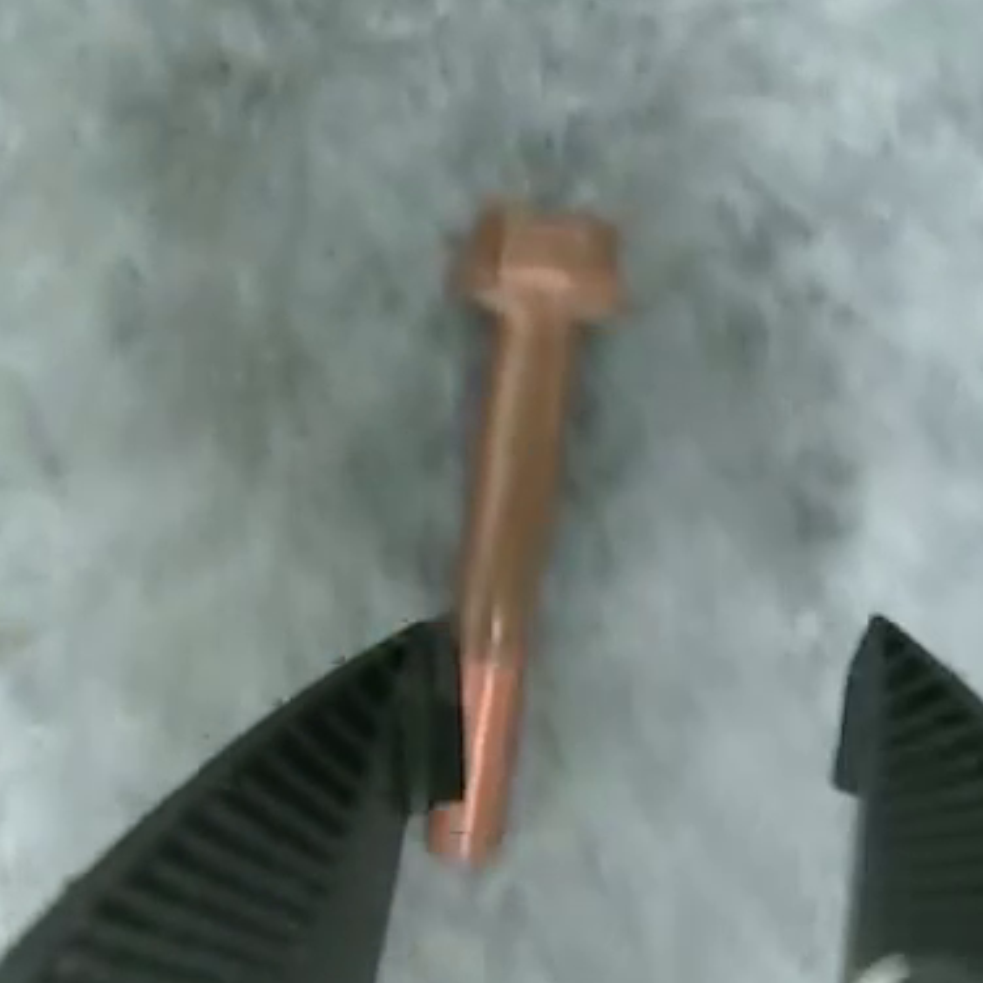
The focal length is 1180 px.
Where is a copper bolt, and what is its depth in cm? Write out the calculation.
Pixel: (542, 270)
Edge pixels: (514, 766), (543, 218)
Apparent size = sqrt((543 - 514)^2 + (766 - 218)^2) = 549 px
True size ≈ 5.9 cm
Distance from the camera = focal length * true size / apparent size = 1180 * 5.9 / 549 = 12.7 cm
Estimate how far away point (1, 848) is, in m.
0.15
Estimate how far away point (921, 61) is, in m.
0.13
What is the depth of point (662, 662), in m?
0.14
